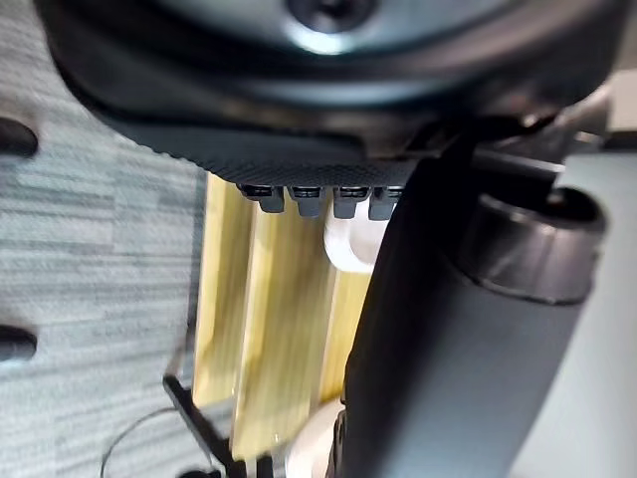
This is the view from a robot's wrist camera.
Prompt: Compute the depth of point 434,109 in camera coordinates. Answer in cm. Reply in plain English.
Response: Point 434,109 sits 4.6 centimeters from the camera.

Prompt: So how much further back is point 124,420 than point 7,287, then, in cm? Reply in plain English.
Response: The distance from the camera to point 124,420 exceeds that to point 7,287 by 15.5 centimeters.

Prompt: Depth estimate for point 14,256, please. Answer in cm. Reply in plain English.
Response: Relative to the camera, point 14,256 sits at a depth of 46.9 centimeters.

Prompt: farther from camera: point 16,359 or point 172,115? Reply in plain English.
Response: When point 16,359 and point 172,115 are compared by camera distance, the farther is point 16,359.

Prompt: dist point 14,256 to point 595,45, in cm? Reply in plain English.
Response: The straight-line distance between point 14,256 and point 595,45 is 69.6 centimeters.

